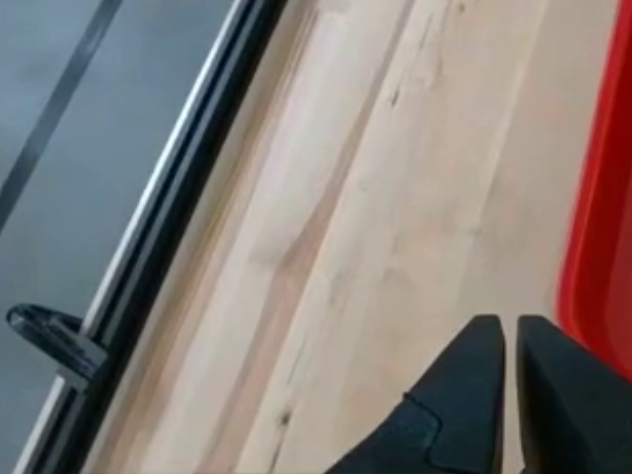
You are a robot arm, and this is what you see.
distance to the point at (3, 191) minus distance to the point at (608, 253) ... 1590 mm
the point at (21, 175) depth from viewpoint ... 1896 mm
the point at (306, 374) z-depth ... 370 mm
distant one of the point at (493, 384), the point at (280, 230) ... the point at (280, 230)
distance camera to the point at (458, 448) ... 62 mm
